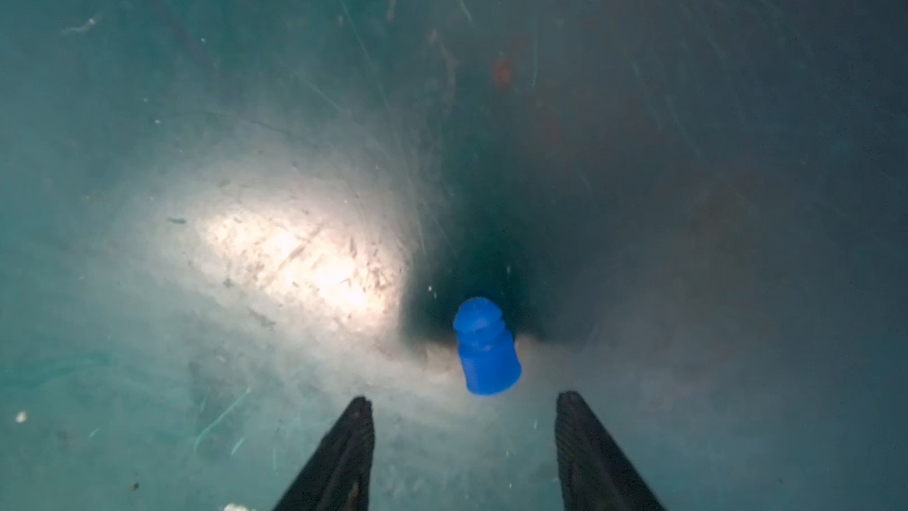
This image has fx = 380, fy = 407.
1. Is the blue stopper located at x=491, y=367 positioned less than 3 cm from the arm's fingertips? Write 1 for yes and 0 for no.
1
